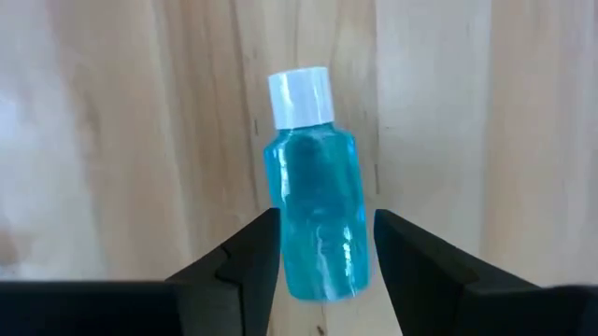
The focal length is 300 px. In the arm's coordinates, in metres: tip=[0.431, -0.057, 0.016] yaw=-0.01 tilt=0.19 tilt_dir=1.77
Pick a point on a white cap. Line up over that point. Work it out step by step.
White cap: pixel (302, 99)
Where the gripper would land: (327, 215)
Gap right in the image ~ -0.009 m
Gap up in the image ~ 0.044 m
Image right, in the arm's axes = (cos(yaw), sin(yaw)) = (cos(-0.01), sin(-0.01)) = (1.000, -0.010)
Image up, in the arm's axes = (-sin(yaw), cos(yaw)) = (0.010, 1.000)
Move = gap right * image right + gap up * image up = -0.009 * (1.000, -0.010) + 0.044 * (0.010, 1.000) = (-0.009, 0.044) m
New position = tip + move = (0.431, -0.057) + (-0.009, 0.044) = (0.422, -0.013) m
Distance to move = sqrt((-0.009)**2 + 0.044**2) = 0.045 m
Already lined up (within 0.02 m)? 0.045 >= 0.02, so no
